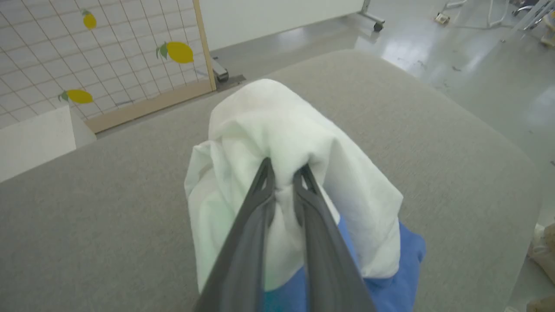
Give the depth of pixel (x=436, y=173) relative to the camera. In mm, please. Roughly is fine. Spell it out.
Two hundred ninety-six millimetres
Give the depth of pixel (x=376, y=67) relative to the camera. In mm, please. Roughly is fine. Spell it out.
Four hundred seventy-four millimetres
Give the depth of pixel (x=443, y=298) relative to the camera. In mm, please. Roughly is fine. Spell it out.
Two hundred three millimetres
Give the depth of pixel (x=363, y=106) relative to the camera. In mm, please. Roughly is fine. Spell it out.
Three hundred sixty-nine millimetres
